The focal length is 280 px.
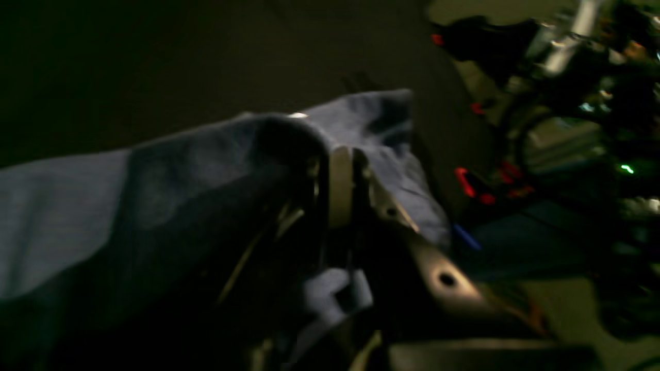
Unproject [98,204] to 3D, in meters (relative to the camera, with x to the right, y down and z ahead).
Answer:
(-0.120, 0.008, 0.140)

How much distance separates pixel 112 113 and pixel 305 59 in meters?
0.18

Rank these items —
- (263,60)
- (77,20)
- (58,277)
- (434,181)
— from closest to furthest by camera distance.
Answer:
(58,277)
(77,20)
(263,60)
(434,181)

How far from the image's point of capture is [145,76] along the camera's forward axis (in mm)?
194

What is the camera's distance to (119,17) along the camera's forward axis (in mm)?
197

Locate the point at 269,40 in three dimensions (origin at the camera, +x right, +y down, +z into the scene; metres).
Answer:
(-0.064, -0.145, 0.273)

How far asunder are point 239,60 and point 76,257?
7.43 inches

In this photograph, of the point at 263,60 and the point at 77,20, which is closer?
the point at 77,20

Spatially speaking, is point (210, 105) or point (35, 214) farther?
point (210, 105)

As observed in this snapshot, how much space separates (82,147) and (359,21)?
35.6 centimetres

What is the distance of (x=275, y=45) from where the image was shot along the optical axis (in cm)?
27.6

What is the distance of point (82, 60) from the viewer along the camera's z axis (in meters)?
0.17

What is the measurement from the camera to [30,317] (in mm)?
119

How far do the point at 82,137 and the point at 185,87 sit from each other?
0.244ft

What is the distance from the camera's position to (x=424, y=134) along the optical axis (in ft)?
1.30

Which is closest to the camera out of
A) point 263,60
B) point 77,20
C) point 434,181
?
point 77,20

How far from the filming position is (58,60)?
167 mm

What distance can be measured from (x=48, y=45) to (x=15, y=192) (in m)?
0.10

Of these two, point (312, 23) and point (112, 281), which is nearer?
point (112, 281)

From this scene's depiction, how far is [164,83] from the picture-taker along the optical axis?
20.0 centimetres

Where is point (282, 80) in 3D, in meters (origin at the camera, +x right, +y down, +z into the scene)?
(-0.050, -0.102, 0.266)

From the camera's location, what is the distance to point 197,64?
220 mm

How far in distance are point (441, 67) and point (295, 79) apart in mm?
336
